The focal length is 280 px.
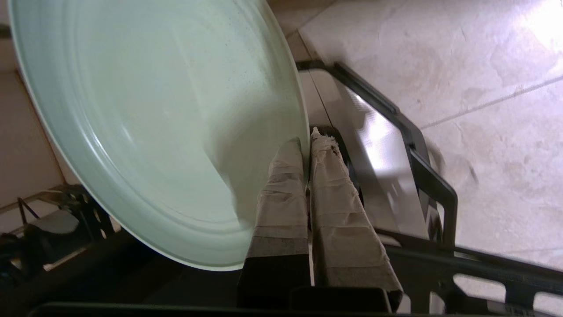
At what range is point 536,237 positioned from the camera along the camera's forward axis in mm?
577

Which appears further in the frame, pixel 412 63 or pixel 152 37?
pixel 412 63

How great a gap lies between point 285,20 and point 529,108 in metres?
0.52

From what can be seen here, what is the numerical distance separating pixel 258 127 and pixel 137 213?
0.12m

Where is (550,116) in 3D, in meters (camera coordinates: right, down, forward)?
(0.474, -0.077, 0.497)

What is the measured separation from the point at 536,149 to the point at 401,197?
31.0 centimetres

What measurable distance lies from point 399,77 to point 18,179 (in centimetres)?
185.2

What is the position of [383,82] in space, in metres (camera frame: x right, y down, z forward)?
(0.216, -0.169, 0.611)

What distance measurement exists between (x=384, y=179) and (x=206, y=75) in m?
0.35

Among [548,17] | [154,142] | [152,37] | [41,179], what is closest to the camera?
[152,37]

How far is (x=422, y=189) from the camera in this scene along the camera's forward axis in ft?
1.43

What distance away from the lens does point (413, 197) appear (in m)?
0.44

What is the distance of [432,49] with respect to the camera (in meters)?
0.55

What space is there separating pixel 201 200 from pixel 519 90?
591 millimetres

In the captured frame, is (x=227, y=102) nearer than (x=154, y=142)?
Yes

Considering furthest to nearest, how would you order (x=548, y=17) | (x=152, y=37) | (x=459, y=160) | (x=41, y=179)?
(x=41, y=179), (x=459, y=160), (x=548, y=17), (x=152, y=37)

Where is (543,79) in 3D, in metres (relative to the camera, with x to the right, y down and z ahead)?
(0.450, -0.140, 0.482)

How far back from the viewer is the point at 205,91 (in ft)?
0.57

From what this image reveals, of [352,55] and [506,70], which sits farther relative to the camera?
[352,55]

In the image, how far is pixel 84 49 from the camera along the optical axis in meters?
0.17

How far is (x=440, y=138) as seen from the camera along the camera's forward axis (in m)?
0.60

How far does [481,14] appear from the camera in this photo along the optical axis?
1.606 feet

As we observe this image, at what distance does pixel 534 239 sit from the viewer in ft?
1.91
